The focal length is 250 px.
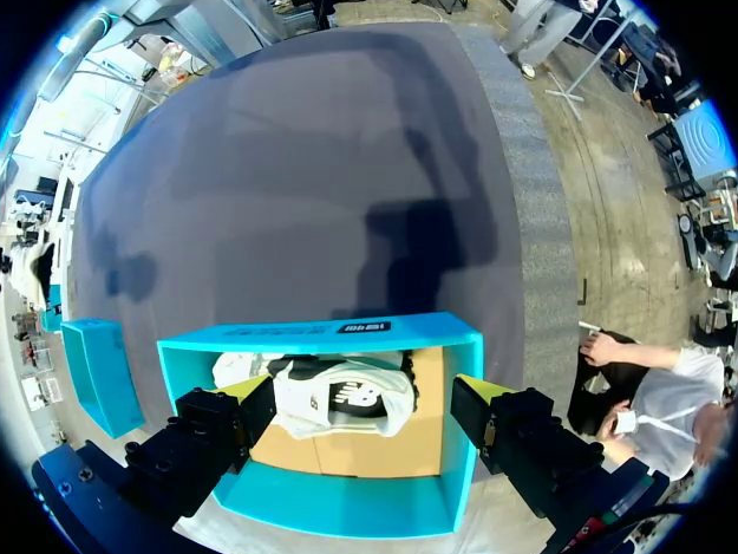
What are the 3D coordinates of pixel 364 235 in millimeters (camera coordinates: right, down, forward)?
(-6, -57, 342)

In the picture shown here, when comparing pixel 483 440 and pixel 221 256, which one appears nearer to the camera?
pixel 483 440

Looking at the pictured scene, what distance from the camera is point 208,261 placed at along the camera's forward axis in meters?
0.37

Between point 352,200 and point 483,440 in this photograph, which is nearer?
point 483,440

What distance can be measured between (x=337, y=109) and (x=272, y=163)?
14.3cm

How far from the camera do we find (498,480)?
11.97 inches

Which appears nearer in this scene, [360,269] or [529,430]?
[529,430]

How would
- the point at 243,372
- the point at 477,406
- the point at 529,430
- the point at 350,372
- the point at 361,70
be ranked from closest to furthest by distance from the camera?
1. the point at 529,430
2. the point at 477,406
3. the point at 350,372
4. the point at 243,372
5. the point at 361,70

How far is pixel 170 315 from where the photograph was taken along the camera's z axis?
1.241 ft

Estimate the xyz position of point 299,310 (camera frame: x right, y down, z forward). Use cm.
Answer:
(-10.0, 4.7, 34.9)

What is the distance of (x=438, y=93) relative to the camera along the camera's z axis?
1.094 feet

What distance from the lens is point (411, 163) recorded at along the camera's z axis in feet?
1.10

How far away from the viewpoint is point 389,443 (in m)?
0.33

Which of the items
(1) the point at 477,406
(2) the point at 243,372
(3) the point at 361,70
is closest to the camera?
(1) the point at 477,406

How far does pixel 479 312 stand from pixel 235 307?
14.67 inches

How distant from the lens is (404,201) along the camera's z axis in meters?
0.34

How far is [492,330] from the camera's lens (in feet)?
1.05

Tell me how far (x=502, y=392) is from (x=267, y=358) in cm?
28.7

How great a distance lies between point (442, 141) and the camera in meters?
0.33

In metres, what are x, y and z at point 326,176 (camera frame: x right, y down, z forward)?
(-0.063, -0.150, 0.349)

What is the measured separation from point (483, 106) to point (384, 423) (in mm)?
501

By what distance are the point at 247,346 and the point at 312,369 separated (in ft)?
0.28

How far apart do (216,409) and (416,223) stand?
1.043ft
